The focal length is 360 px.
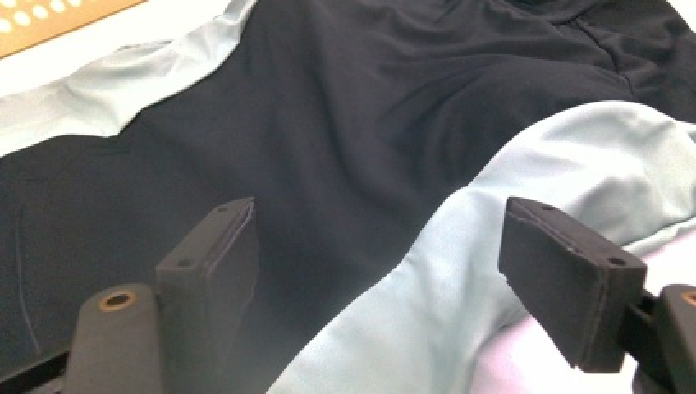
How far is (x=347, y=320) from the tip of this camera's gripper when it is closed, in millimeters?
41

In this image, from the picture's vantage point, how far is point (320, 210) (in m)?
0.16

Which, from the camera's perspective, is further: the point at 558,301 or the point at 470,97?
the point at 470,97

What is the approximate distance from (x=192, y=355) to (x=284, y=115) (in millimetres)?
159

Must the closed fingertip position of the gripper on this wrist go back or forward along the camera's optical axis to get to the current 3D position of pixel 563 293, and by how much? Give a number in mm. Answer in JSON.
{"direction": "back", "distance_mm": 39}

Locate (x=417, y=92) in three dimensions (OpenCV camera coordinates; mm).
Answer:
(40, -59, 204)

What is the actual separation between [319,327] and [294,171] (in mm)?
79

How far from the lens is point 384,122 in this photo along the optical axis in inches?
7.55

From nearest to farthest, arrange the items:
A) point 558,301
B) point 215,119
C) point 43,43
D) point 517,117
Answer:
1. point 558,301
2. point 517,117
3. point 215,119
4. point 43,43

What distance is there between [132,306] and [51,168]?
7.40 inches

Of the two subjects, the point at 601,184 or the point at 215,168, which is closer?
the point at 601,184

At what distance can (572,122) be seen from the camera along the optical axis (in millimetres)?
145

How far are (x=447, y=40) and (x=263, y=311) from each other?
0.700 feet

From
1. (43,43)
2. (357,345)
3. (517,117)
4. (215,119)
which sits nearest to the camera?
(357,345)

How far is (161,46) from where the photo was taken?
24.9 centimetres

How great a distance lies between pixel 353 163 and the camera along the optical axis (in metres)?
0.17

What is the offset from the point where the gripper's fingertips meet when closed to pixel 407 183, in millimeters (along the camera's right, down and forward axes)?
(18, -12, 45)

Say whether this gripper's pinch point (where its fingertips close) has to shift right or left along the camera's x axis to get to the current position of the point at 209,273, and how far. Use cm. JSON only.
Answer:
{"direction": "left", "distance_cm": 3.4}

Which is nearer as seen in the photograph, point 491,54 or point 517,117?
point 517,117

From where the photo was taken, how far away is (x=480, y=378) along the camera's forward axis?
12.4cm

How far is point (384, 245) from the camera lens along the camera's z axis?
0.14 metres

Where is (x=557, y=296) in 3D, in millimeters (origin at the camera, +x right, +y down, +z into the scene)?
(45, 21, 75)

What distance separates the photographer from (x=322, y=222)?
0.16 meters

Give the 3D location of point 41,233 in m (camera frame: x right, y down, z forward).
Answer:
(-0.146, 0.018, 0.169)

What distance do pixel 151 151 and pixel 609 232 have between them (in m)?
0.22

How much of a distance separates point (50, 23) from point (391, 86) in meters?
0.35

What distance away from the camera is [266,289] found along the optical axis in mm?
142
